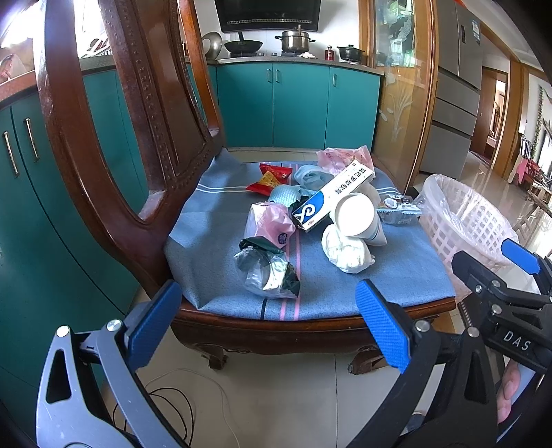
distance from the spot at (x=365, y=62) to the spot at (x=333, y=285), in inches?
82.9
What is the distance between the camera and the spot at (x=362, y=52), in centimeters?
130.5
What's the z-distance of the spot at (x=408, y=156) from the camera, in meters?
1.038
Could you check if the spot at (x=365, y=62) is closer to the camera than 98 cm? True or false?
false
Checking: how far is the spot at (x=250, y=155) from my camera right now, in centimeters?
161.2
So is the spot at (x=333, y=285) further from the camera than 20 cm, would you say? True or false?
true
